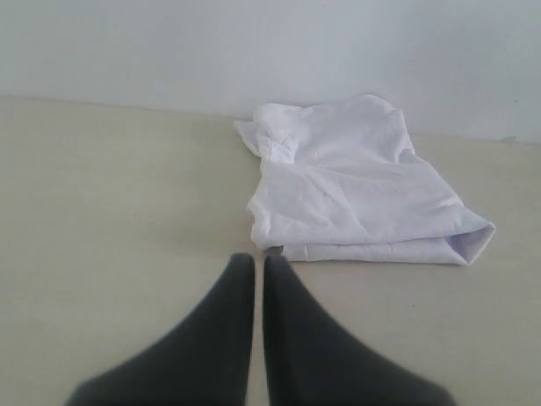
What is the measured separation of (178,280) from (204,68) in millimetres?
381

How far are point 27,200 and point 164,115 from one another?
27.0 cm

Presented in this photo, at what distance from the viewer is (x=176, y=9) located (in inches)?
23.48

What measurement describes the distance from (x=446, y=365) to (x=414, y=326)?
3.8cm

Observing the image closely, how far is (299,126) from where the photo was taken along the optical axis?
0.610m

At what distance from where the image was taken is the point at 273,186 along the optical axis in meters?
0.464

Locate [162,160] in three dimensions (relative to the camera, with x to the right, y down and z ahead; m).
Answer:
(-0.140, -0.055, 0.555)

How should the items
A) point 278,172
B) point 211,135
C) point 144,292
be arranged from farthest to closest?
point 211,135 > point 278,172 > point 144,292

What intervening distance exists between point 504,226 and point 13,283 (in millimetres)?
493

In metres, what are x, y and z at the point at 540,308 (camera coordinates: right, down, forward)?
(0.237, 0.092, 0.390)

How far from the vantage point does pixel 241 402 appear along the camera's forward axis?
0.239 feet

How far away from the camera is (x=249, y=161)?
0.573m

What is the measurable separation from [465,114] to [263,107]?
0.314m

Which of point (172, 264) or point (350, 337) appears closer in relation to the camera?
point (350, 337)

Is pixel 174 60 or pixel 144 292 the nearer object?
pixel 144 292

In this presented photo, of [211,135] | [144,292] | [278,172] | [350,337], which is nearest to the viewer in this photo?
[350,337]

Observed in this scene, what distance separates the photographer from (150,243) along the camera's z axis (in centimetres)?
41.8

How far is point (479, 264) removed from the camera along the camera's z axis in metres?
0.433

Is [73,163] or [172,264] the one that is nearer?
[172,264]

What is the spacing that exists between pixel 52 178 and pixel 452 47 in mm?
555

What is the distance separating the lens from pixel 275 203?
17.37 inches

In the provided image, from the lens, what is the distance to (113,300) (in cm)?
35.6

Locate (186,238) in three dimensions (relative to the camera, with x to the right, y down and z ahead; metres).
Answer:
(-0.083, 0.035, 0.429)
